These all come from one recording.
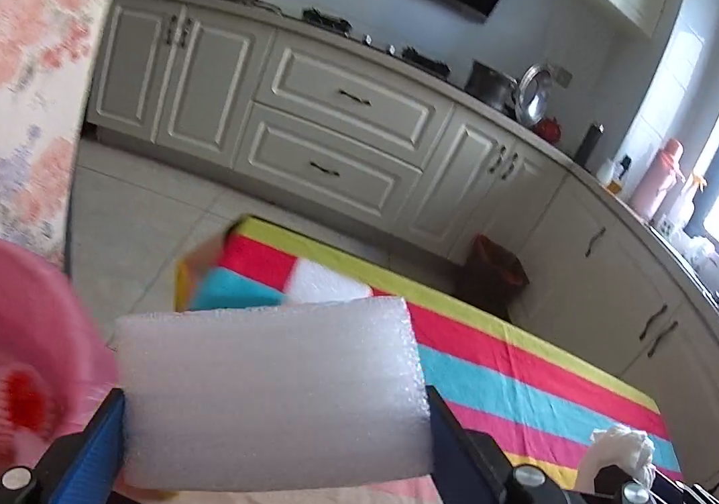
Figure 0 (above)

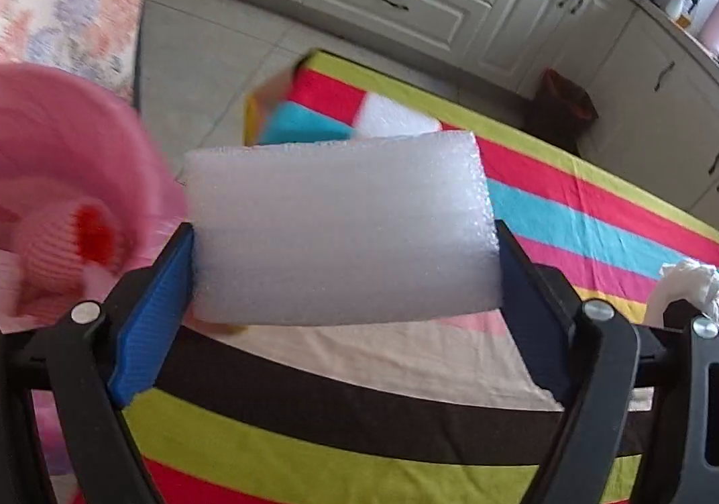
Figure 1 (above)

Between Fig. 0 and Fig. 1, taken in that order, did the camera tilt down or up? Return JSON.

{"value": "down"}

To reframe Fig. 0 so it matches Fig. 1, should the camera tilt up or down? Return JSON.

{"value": "down"}

